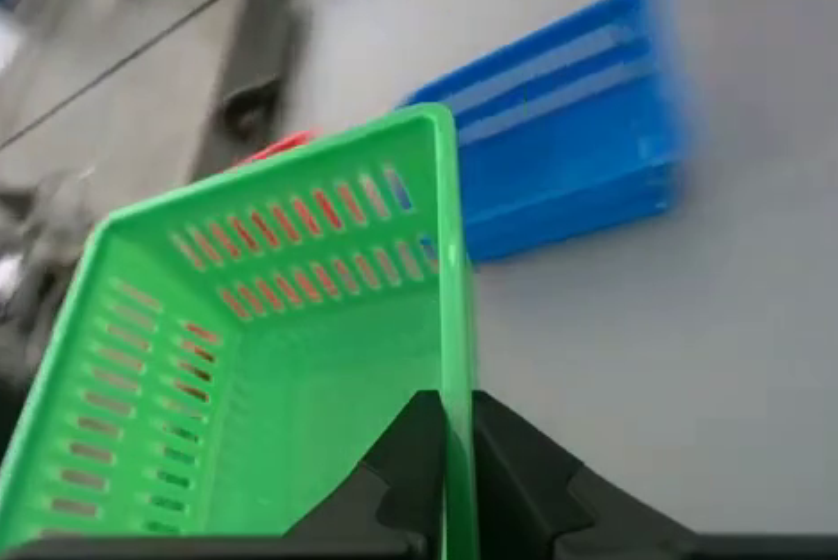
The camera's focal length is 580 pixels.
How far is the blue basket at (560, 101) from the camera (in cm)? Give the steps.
Actual size ≈ 11.2 cm
Edge pixels: (522, 39), (599, 228)
Size in the image = √((599 − 522)² + (228 − 39)²) = 204 px
Distance = focal length × actual size ÷ size in the image = 580 × 11.2 ÷ 204 = 31.8 cm
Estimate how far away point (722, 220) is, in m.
0.280
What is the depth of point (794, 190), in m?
0.265
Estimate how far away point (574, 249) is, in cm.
32.2
